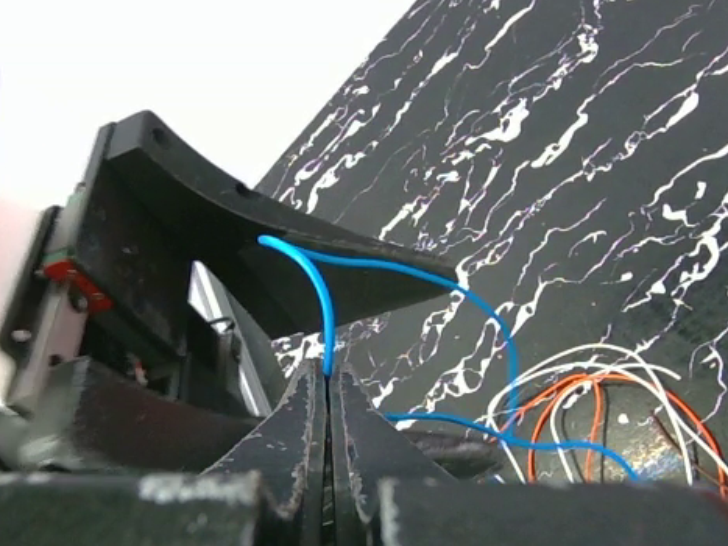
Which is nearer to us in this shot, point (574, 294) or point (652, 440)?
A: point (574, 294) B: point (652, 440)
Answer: B: point (652, 440)
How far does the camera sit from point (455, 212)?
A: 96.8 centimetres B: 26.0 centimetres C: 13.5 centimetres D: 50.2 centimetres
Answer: D: 50.2 centimetres
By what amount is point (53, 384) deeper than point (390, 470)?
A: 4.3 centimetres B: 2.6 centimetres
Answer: A: 4.3 centimetres
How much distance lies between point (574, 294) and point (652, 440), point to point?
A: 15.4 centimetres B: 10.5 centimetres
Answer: B: 10.5 centimetres
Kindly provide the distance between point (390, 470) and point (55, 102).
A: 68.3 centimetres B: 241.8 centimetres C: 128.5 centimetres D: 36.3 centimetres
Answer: A: 68.3 centimetres
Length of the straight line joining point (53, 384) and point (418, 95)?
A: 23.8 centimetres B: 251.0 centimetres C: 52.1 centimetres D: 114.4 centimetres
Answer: C: 52.1 centimetres
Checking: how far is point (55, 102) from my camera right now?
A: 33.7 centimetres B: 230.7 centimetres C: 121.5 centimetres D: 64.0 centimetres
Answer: D: 64.0 centimetres
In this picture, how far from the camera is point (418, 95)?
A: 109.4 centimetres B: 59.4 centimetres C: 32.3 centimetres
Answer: B: 59.4 centimetres
